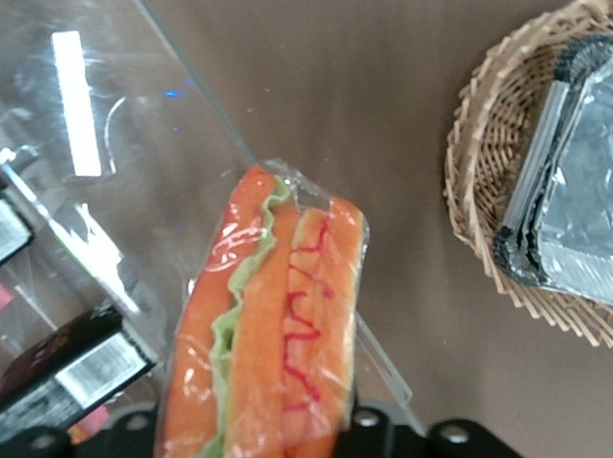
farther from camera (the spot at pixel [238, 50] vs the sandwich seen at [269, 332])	spot at pixel [238, 50]
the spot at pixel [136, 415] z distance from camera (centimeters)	11.1
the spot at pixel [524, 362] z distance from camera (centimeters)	44.2
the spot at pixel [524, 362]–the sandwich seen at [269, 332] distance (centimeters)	39.3
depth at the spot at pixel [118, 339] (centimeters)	21.1
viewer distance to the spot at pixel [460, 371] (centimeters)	43.1
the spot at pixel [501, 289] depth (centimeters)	32.8
